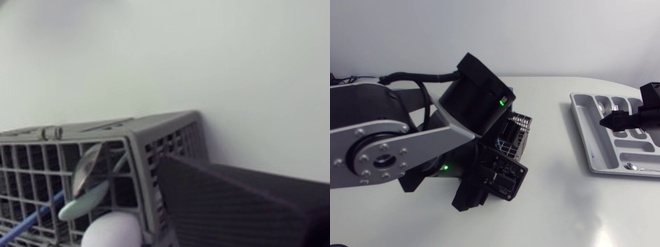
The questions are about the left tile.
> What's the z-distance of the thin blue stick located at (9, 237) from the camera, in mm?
About 188 millimeters.
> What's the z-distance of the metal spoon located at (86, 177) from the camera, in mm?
About 155 millimeters.
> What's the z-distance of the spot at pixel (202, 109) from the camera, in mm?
About 271 millimeters.
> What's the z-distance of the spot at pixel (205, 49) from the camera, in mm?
About 261 millimeters.
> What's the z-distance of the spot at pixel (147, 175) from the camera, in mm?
About 165 millimeters.
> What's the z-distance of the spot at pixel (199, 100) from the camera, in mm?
About 271 millimeters.
